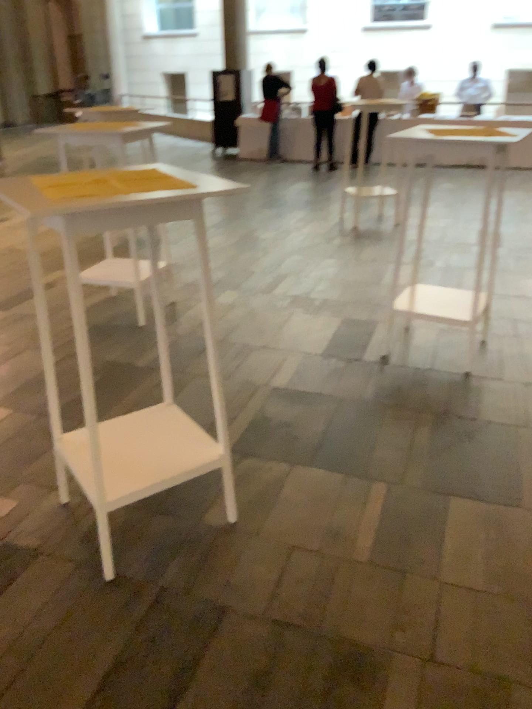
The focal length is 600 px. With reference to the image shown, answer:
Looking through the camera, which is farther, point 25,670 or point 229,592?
point 229,592

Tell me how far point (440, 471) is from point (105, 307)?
2630 mm

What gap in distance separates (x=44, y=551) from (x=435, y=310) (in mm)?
2291

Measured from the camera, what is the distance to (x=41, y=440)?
267cm

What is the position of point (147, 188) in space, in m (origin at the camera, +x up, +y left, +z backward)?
(0.45, 0.33, -1.65)

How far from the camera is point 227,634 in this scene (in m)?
1.72

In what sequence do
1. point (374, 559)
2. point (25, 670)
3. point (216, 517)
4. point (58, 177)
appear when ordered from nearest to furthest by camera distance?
1. point (25, 670)
2. point (58, 177)
3. point (374, 559)
4. point (216, 517)

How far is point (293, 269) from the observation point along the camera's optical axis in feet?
16.0

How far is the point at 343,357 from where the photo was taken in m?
3.39

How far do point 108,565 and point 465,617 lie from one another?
3.63 feet

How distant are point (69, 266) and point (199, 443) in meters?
0.83

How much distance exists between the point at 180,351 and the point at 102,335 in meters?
0.69

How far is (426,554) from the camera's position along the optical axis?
6.57 feet

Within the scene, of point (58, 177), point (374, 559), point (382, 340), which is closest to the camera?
point (58, 177)

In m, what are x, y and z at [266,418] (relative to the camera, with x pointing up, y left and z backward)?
(-0.31, 0.01, -2.81)

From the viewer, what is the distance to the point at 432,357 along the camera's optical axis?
11.0 feet

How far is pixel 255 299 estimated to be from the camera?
14.0 ft

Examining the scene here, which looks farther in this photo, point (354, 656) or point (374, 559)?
point (374, 559)

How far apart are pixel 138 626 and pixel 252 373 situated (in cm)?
165

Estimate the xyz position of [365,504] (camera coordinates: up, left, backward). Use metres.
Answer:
(-0.57, -0.37, -2.24)

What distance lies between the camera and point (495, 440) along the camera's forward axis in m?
2.62

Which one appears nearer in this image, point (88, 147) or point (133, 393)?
point (133, 393)

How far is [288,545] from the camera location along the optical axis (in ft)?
6.71
